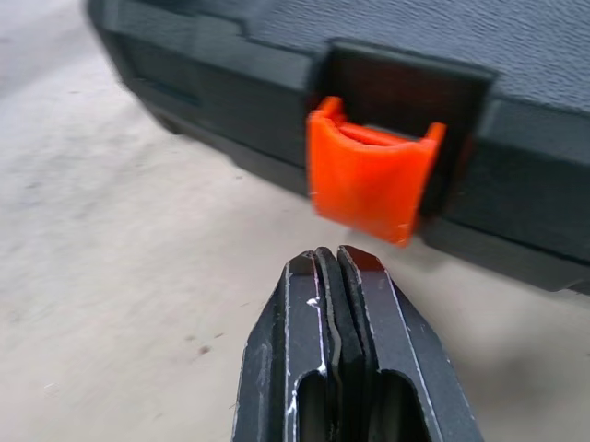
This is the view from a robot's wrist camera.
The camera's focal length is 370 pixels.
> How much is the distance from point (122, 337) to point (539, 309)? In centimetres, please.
12.6 cm
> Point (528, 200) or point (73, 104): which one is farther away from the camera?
point (73, 104)
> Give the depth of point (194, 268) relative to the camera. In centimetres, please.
12.6 cm
